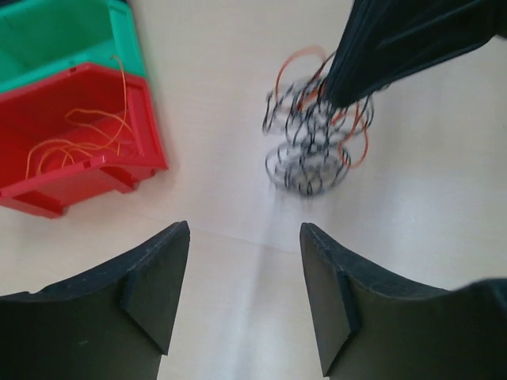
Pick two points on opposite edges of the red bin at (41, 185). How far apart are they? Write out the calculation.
Physical size: about 13.0 cm
Opposite edges: (50, 77), (92, 196)
Apparent size = sqrt((92 - 50)^2 + (196 - 77)^2) = 126 px
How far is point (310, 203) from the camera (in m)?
0.320
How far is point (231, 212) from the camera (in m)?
0.329
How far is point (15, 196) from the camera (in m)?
0.289
